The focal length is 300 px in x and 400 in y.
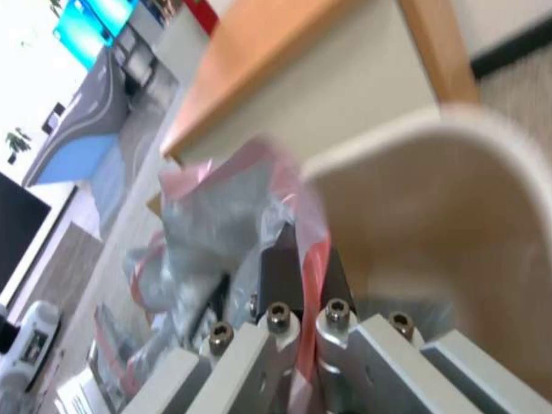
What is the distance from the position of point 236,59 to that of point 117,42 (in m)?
6.117

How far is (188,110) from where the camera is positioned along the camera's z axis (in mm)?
490

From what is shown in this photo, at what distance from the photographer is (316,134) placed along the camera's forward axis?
42.7 centimetres

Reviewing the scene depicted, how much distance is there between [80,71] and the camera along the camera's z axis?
517.8 cm

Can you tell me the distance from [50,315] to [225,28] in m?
2.307

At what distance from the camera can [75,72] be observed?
202.45 inches

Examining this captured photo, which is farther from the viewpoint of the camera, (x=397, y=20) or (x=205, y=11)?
(x=205, y=11)

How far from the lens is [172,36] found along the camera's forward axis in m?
1.022

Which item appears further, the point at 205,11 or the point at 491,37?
the point at 205,11

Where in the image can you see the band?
(311, 276)

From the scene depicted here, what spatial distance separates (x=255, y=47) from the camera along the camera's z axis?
392mm

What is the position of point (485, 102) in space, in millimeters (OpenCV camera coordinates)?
(452, -169, 640)

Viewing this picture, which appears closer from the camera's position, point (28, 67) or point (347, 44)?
point (347, 44)

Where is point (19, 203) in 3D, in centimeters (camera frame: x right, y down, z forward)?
(-427.2, -4.2, 483.7)

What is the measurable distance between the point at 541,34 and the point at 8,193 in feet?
21.072

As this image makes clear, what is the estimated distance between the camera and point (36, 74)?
4.801 m

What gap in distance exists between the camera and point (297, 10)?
1.120 feet

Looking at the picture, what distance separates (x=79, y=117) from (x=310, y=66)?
576.5 cm
